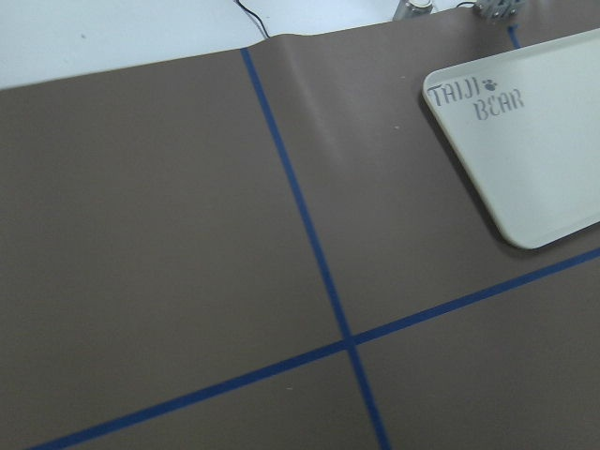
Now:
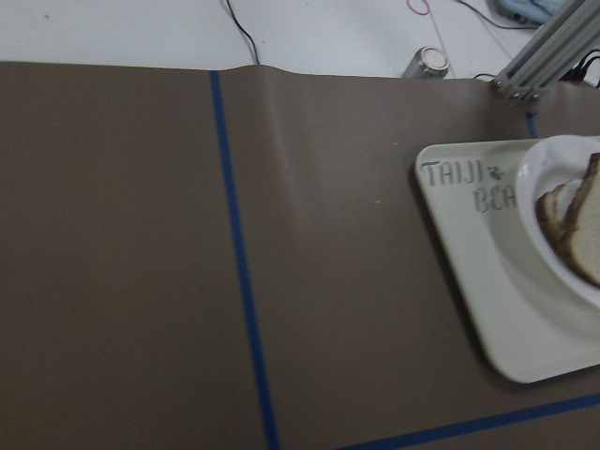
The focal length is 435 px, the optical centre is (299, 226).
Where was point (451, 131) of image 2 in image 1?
[446, 57]
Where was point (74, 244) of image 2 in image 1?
[174, 202]
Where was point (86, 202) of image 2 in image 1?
[174, 169]
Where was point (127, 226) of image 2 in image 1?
[209, 182]
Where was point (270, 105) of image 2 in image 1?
[294, 65]
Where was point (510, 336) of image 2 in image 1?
[522, 212]
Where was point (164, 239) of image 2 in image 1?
[239, 187]
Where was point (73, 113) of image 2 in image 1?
[143, 103]
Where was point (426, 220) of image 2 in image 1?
[439, 135]
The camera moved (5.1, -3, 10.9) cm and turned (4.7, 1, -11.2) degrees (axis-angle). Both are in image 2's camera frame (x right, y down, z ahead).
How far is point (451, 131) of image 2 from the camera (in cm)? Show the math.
Same point in image 1: (446, 57)
Lens distortion: small
Corrected for the turn = (446, 57) rotated by (-4.7, -1, 11.2) degrees = (460, 127)
Disparity in x = 460 - 451 = 9 px, too small to triangulate
Depth by eye ≈ 52.2 cm
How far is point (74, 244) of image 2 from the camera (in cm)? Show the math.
Same point in image 1: (174, 202)
Lens distortion: small
Corrected for the turn = (174, 202) rotated by (-4.7, -1, 11.2) degrees = (170, 213)
Disparity in x = 170 - 74 = 96 px
Pixels from centre = 170 - 299 = -129 px
Depth = (focal length * move right - pixels from centre * move ahead) / disparity = (435 * 5.1 - (-129) * 10.9) / 96 = (2218.5 - (-1406.1)) / 96 = 3624.6 / 96 = 37.8 cm
